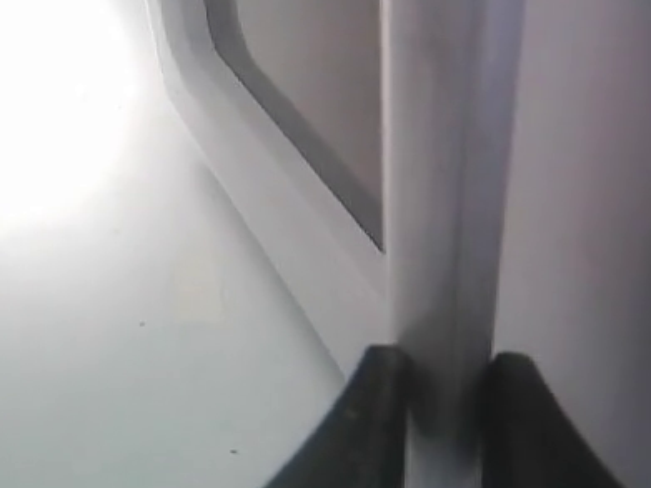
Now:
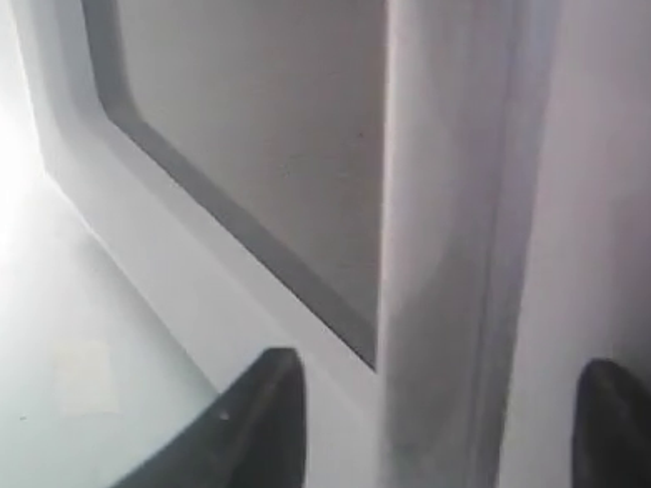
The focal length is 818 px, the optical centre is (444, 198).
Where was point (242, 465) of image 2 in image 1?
on the gripper
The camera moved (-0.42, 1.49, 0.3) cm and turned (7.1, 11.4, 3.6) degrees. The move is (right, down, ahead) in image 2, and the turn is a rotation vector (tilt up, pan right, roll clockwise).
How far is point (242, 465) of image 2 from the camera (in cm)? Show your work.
In image 1: it moves with the camera, so can't triangulate
Depth by eye ≈ 8.5 cm
